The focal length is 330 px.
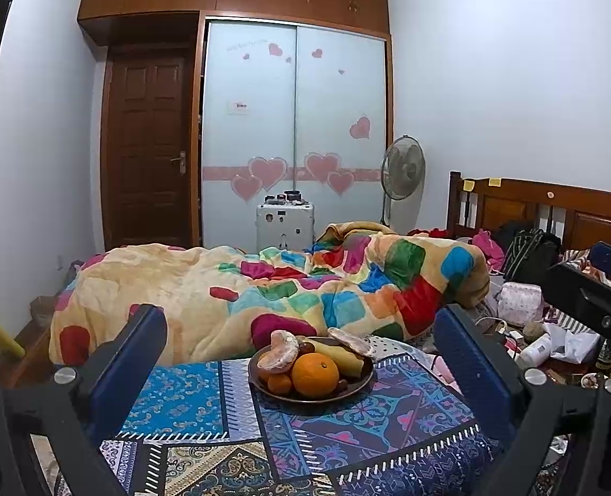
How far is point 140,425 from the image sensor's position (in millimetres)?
348

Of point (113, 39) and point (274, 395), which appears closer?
point (274, 395)

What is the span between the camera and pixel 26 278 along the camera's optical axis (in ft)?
4.33

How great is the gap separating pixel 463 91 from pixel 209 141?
1.73m

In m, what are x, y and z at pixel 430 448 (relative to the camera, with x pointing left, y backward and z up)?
(-0.149, -0.316, -0.246)

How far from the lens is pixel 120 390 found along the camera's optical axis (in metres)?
0.08

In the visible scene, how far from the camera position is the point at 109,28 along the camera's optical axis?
1.80 m

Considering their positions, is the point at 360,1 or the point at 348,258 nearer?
the point at 348,258

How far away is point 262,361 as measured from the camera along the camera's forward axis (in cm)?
43.5

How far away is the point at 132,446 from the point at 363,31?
280.6 cm

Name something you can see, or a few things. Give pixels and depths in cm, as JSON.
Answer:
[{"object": "small tangerine", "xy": [280, 384], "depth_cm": 42.0}, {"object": "fan", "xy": [402, 174], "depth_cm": 200.3}, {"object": "colourful quilt", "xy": [326, 280], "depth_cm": 101.7}, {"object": "banana", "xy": [342, 356], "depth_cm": 46.6}, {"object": "patterned blue cloth", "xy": [301, 455], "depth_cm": 32.6}, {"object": "dark round plate", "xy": [356, 388], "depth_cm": 43.1}]

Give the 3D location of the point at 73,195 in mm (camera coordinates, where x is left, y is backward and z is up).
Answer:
(1811, -2035, 361)

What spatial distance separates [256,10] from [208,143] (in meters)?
1.08

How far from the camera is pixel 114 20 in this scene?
1.69m

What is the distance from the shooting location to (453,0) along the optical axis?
1.47 meters

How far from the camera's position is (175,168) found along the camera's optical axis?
2.63 meters

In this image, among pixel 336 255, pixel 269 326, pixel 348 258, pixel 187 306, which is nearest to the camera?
pixel 269 326

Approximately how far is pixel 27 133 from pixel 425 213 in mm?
2624
